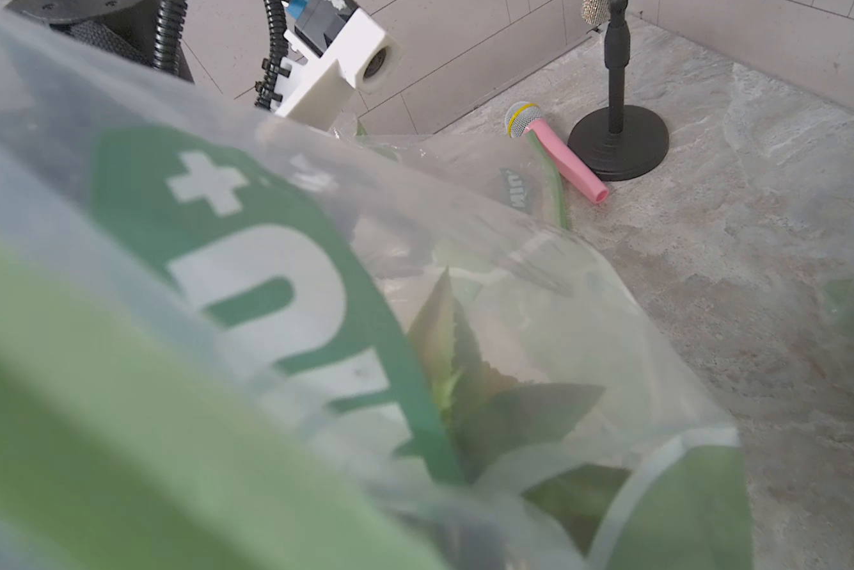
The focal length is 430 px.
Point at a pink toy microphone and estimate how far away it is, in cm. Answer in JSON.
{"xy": [525, 119], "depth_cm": 57.1}
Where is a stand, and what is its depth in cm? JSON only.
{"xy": [619, 138], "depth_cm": 53.4}
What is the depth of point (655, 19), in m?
0.666
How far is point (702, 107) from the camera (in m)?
0.535
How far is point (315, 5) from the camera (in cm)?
23.5
